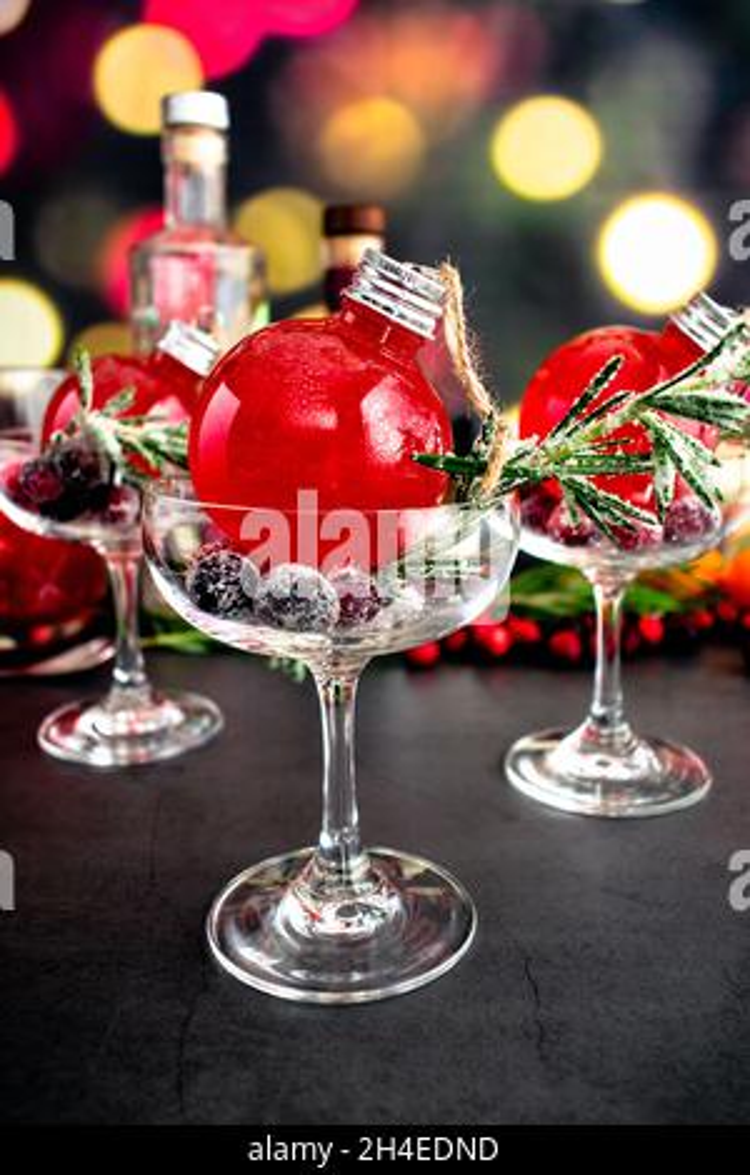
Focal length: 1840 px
> How far is the red ornament near (318, 428) from the coupe glass near (336, 636)? Use a full sentence.
distance from the red ornament near (318, 428) to the coupe glass near (336, 636) is roughly 5.3 cm
> Of the two, the evergreen sprig near (126, 431) and the coupe glass near (336, 636), which is closest to the camera? Use a full sentence.
Checking the evergreen sprig near (126, 431) against the coupe glass near (336, 636), the one with less depth is the coupe glass.
> please estimate depth for the sugared cranberry near (296, 598)
Use a full sentence.
The sugared cranberry near (296, 598) sits 46.1 cm from the camera.
